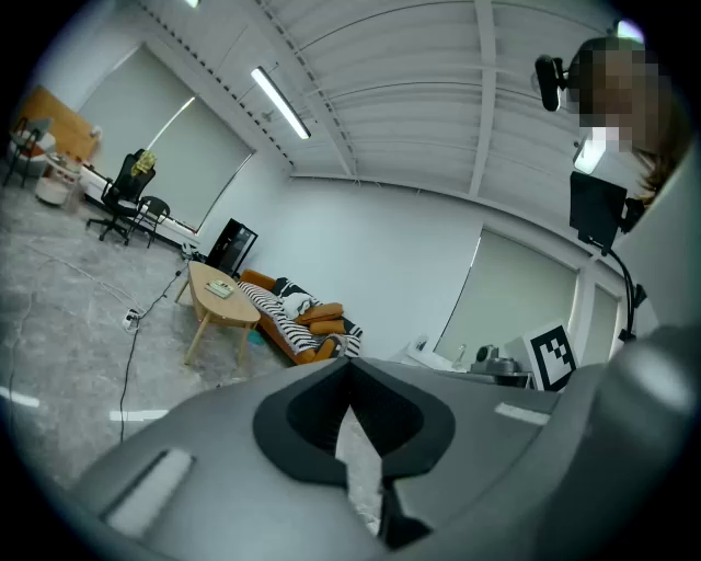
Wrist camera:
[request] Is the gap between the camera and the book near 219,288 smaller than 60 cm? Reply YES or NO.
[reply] NO
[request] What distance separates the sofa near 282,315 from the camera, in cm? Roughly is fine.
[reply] around 158 cm
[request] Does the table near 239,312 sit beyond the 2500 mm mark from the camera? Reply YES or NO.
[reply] NO
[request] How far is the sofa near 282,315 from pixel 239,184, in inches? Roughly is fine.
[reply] around 120 in
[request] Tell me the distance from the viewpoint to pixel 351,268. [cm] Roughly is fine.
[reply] around 217 cm
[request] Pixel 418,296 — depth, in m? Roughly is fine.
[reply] around 1.73 m
